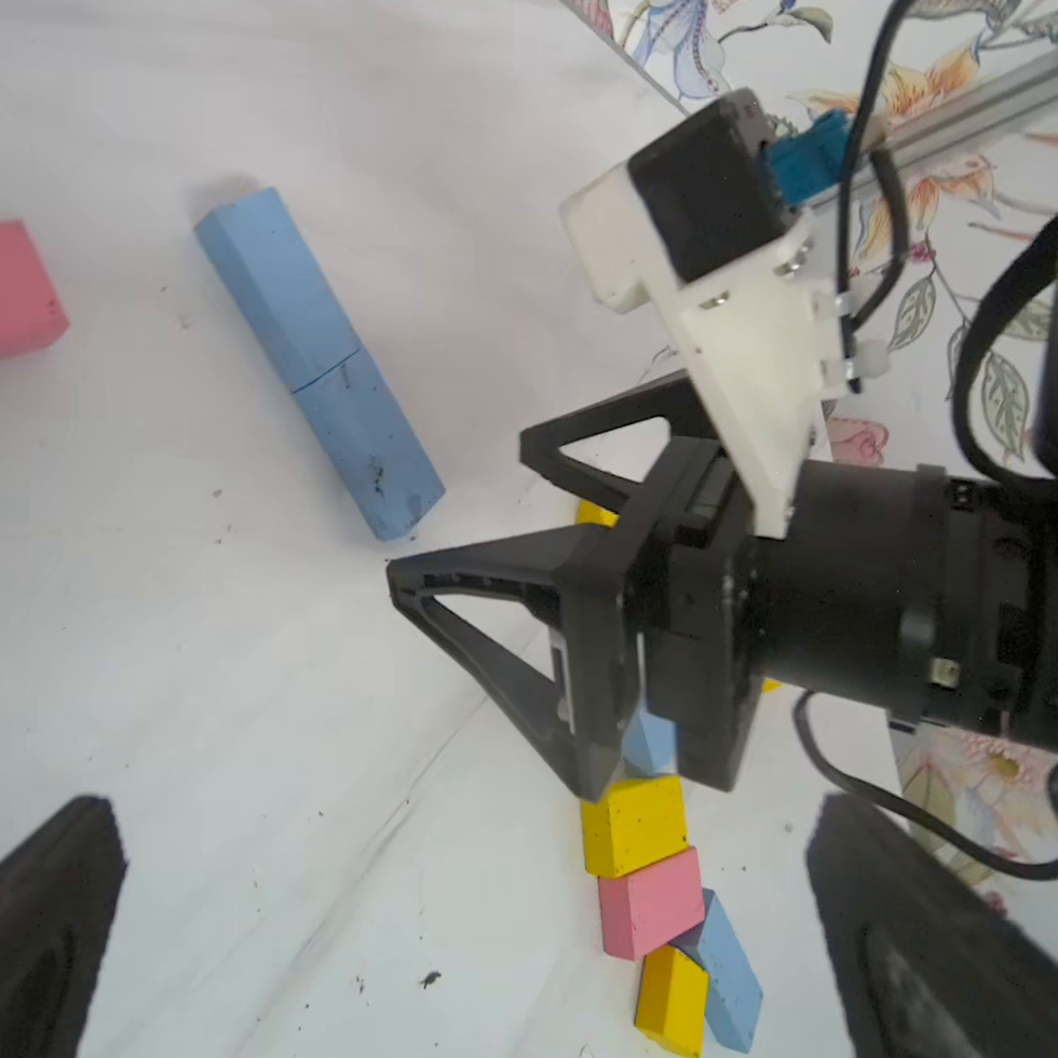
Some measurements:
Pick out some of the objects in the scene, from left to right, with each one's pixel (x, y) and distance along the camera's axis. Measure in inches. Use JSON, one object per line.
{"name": "blue block", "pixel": [256, 248], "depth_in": 9.4}
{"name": "blue block", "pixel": [735, 1000], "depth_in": 13.1}

